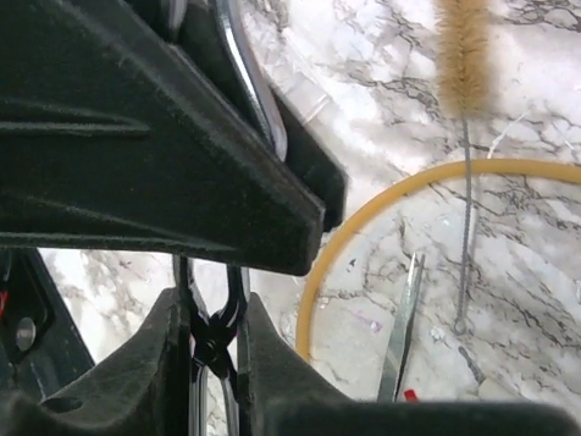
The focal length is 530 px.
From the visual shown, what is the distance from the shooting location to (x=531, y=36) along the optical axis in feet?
0.94

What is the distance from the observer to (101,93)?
0.09m

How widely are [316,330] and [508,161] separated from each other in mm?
137

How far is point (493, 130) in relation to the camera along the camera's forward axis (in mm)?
285

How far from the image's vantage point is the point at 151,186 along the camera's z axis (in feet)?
0.31

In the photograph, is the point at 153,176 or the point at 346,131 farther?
the point at 346,131

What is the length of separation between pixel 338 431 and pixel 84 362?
1.429 ft

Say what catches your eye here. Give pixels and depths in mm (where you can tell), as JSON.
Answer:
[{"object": "wire brush", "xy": [461, 23]}, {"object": "tan rubber tube", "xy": [499, 170], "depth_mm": 276}, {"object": "spatula", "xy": [407, 304], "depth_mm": 289}]

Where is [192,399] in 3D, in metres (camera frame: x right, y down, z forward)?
(-0.021, 0.040, 0.112)

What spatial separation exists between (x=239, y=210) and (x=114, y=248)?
0.03 m

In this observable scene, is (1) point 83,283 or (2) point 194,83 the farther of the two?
(1) point 83,283

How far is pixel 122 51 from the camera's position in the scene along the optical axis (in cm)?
8.2

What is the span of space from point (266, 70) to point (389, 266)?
0.554ft

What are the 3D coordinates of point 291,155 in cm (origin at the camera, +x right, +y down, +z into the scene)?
(0.0, -1.2, 10.2)

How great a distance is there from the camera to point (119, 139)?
9.0cm

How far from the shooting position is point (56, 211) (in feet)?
0.33

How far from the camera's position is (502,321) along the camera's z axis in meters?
0.26

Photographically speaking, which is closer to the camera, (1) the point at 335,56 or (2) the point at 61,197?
(2) the point at 61,197
